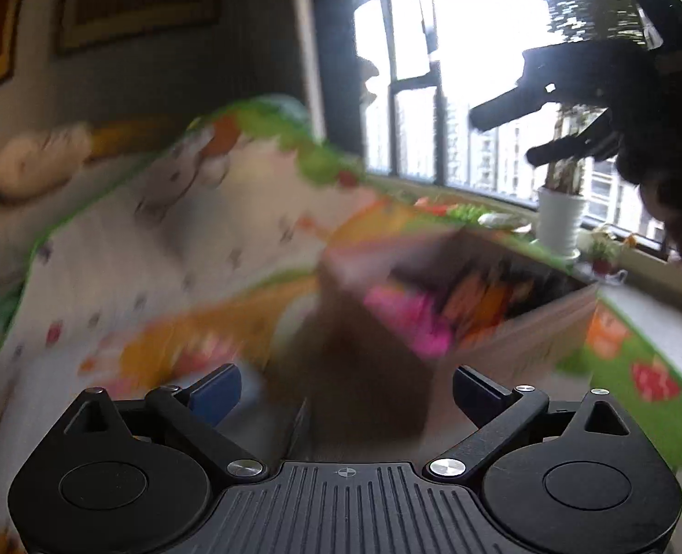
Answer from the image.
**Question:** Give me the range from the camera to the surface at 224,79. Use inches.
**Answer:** ~44.9in

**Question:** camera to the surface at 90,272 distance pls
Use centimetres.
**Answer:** ~55.1cm

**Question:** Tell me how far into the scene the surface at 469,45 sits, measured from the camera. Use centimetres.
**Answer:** ~213.9cm

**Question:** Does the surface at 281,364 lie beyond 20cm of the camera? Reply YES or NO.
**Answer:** YES

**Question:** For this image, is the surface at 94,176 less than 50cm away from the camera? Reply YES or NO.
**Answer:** NO

